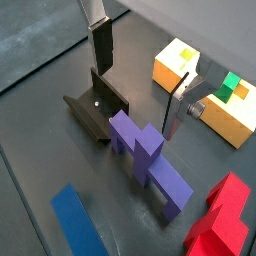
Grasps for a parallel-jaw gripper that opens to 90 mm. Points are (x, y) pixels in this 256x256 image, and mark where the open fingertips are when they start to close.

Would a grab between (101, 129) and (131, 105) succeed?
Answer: No

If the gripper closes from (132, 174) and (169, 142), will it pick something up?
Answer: Yes

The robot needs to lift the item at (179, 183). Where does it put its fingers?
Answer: [[132, 178], [159, 128]]

